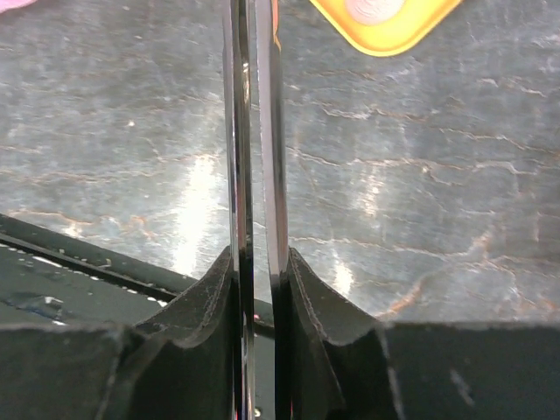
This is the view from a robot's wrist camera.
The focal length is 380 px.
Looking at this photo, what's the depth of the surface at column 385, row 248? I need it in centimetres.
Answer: Roughly 32.0 centimetres.
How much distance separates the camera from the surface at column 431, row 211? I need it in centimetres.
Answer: Roughly 31.0 centimetres.
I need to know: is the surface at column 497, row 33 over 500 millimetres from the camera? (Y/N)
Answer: N.
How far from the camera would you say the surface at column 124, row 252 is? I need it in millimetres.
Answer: Roughly 358 millimetres.
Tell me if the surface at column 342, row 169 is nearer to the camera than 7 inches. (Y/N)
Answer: N.
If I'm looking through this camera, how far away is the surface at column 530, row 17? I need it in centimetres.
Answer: Roughly 27.5 centimetres.
